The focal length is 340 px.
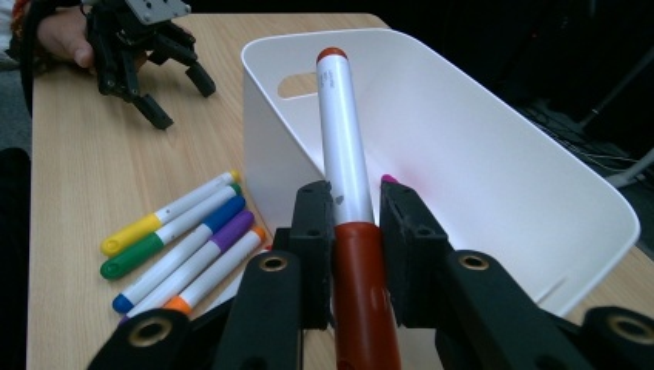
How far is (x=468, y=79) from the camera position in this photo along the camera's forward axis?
0.938 ft

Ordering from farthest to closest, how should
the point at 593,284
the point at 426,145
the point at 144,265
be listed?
the point at 426,145
the point at 144,265
the point at 593,284

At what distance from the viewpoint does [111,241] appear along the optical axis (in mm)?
267

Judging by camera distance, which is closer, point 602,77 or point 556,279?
point 556,279

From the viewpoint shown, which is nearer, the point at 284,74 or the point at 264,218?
the point at 284,74

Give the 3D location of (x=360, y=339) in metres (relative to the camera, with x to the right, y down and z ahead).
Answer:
(0.008, 0.038, 0.082)

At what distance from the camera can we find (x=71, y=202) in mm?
297

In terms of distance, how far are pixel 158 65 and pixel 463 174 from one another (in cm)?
41.6

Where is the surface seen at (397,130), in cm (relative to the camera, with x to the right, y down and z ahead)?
(7.7, -6.0, 36.7)

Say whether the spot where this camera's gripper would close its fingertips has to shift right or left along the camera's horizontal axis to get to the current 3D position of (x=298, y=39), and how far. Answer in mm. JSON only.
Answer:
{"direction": "left", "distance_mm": 32}

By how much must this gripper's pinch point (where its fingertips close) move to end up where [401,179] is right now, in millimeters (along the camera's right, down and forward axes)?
(77, -13, 270)

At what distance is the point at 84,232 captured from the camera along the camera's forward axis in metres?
0.282

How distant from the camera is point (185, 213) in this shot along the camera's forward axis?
29.8 centimetres

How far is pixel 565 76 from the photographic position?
6.153 feet

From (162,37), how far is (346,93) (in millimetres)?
314

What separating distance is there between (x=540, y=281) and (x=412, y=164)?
16.0cm

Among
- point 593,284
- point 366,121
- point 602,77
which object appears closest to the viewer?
point 593,284

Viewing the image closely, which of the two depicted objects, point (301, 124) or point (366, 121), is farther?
point (366, 121)

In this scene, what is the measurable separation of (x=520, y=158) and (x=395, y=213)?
0.752 feet

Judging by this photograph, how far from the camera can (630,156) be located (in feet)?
5.763

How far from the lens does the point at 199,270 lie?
0.270 meters

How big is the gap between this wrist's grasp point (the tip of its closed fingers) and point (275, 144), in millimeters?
125

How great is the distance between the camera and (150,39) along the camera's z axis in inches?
14.47

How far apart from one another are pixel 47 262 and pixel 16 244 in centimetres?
8.4

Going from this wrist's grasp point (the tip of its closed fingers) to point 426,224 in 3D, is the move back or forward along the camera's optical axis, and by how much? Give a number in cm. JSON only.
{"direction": "back", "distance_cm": 3.3}

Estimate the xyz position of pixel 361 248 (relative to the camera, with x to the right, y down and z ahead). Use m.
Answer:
(0.010, 0.018, 0.093)
